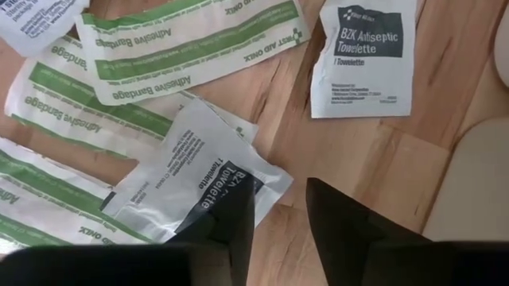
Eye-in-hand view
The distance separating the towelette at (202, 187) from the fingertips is 37 mm.
